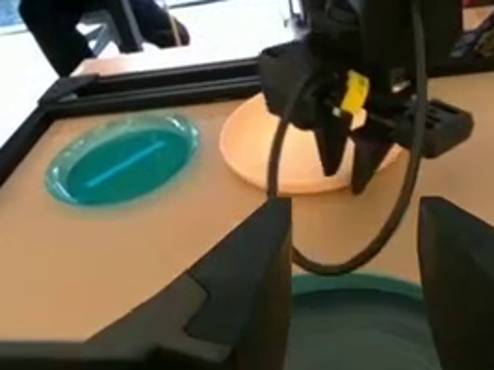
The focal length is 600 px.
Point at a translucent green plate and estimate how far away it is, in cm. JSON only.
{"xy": [125, 158], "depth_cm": 61.2}
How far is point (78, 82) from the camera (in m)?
0.760
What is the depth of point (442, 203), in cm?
10.3
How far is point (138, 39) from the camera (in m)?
2.336
